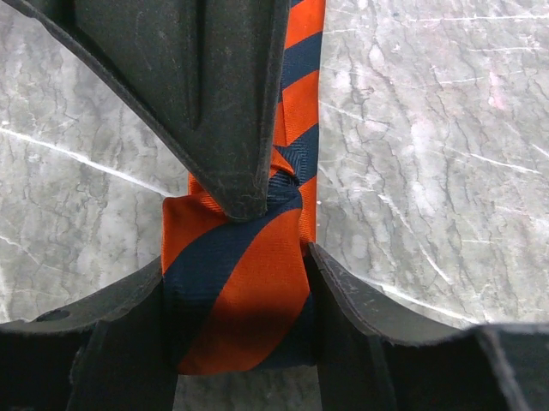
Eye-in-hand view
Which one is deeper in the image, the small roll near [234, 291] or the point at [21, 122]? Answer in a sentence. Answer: I think the point at [21, 122].
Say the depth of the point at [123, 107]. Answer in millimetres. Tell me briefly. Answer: 179 mm.
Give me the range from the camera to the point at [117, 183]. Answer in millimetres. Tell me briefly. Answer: Maybe 165 mm.
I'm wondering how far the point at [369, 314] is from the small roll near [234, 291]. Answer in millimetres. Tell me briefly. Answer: roughly 41 mm
